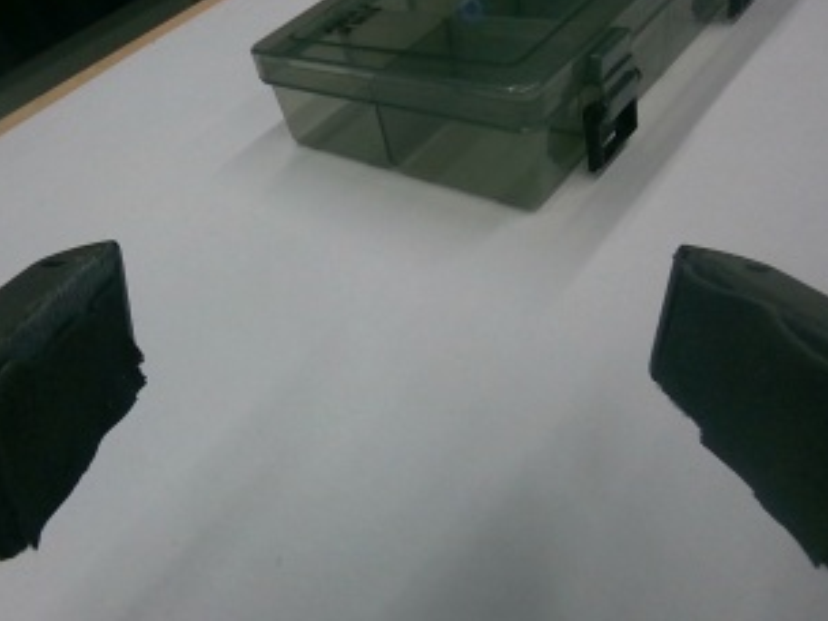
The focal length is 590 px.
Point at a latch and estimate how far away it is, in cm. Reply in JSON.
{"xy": [614, 74], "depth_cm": 18.4}
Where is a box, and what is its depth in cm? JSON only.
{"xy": [461, 74], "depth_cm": 18.3}
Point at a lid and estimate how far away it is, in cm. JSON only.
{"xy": [518, 36], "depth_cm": 19.4}
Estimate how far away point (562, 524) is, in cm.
12.6
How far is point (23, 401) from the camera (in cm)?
6.9
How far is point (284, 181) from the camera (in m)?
0.254
